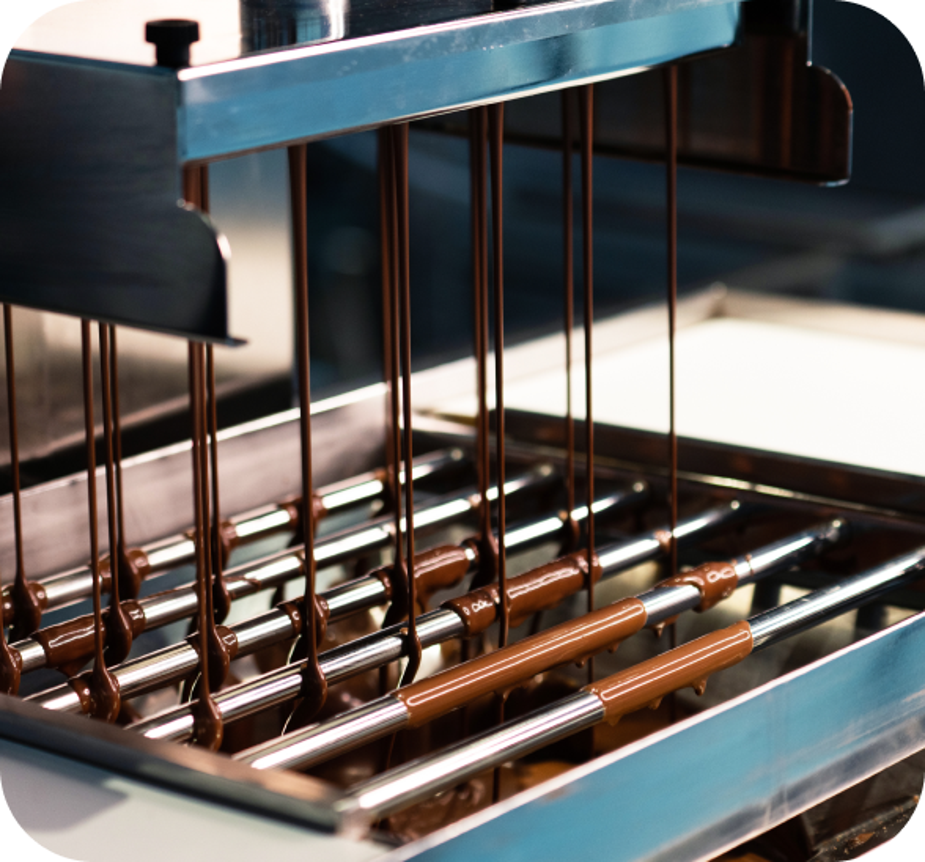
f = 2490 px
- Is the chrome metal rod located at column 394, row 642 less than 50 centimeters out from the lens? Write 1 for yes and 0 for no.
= 0
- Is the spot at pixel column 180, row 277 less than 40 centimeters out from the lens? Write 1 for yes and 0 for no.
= 0
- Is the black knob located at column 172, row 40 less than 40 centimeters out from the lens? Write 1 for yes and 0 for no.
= 0
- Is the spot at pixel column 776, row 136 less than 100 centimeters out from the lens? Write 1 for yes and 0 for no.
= 0
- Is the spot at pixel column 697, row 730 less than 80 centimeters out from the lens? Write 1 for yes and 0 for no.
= 0
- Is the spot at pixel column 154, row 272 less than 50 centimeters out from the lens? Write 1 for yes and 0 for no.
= 0
